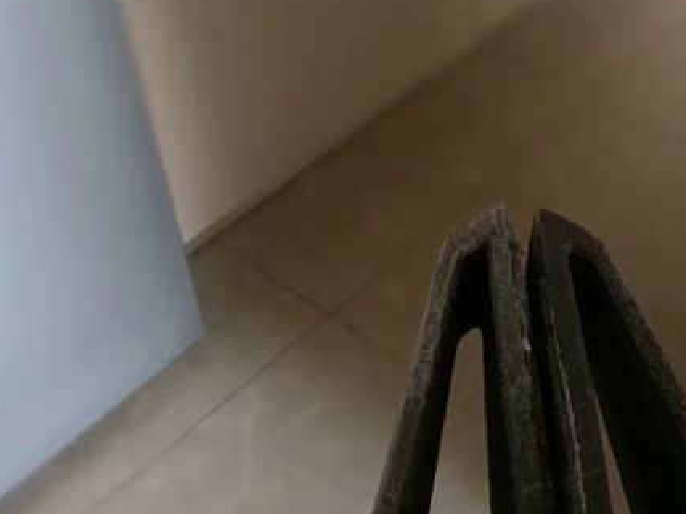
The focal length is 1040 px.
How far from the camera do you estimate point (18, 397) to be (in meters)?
1.134

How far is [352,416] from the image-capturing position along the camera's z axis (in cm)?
125.5

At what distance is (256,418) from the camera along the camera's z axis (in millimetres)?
1269

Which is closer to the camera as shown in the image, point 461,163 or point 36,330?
point 36,330

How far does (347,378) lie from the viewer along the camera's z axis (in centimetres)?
129.7

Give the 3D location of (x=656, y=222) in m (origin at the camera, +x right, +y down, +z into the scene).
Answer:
(0.439, -0.050, 1.424)

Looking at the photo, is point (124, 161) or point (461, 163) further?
point (461, 163)

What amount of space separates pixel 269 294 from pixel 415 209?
9.83 inches

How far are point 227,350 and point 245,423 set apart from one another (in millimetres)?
115

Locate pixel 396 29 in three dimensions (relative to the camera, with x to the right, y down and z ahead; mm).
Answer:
(76, -318, 1452)

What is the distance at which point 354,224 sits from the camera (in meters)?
1.480

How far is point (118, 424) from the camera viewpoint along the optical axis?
128.0 cm

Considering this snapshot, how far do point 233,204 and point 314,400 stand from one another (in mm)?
286

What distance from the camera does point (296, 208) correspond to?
1.508 metres

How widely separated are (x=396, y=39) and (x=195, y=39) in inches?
14.52

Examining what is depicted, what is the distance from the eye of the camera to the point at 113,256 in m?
1.141

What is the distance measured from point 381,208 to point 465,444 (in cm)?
43.6

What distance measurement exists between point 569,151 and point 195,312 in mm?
619

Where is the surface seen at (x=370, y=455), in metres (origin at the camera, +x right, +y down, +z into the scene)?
(0.033, 0.227, 1.192)

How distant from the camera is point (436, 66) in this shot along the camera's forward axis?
1.563 metres
